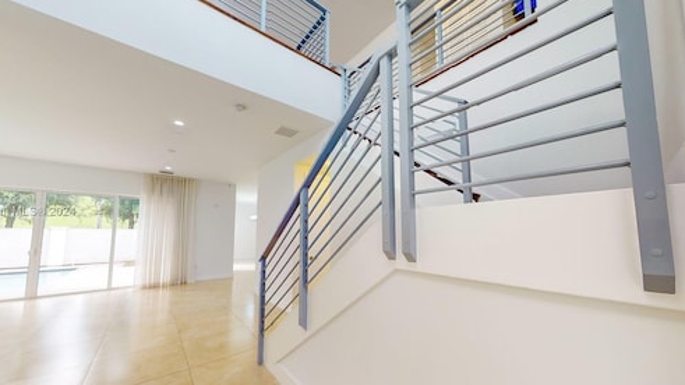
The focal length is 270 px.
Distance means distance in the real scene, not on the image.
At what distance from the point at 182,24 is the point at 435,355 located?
2862mm

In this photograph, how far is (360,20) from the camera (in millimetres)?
4474

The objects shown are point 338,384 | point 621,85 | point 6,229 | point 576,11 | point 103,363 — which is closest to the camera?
point 621,85

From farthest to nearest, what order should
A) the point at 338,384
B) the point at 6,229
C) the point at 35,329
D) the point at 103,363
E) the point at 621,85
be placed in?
the point at 6,229 > the point at 35,329 > the point at 103,363 > the point at 338,384 > the point at 621,85

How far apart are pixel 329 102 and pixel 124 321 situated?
371 centimetres

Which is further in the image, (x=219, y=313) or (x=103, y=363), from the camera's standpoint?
(x=219, y=313)

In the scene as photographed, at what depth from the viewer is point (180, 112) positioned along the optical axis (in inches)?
115

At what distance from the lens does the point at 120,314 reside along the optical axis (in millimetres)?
3533

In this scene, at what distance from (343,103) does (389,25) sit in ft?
6.70

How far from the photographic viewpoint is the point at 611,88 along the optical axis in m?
0.61

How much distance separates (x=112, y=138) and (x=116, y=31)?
2.35 meters

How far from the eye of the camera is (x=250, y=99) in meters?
2.68

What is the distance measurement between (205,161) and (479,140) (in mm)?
4268

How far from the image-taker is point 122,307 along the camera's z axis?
152 inches

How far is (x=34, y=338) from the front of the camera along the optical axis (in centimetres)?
272

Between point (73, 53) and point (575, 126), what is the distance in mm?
3463

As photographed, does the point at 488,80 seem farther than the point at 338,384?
Yes

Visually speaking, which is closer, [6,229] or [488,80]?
[488,80]

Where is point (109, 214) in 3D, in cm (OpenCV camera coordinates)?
(-462, 47, 532)

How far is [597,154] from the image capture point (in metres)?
1.59

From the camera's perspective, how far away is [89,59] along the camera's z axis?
212 centimetres

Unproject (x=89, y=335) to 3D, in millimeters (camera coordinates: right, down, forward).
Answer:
(-2726, 1561, 2793)

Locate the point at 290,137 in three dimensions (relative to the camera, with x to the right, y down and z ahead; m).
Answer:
(-0.68, -0.70, 3.63)
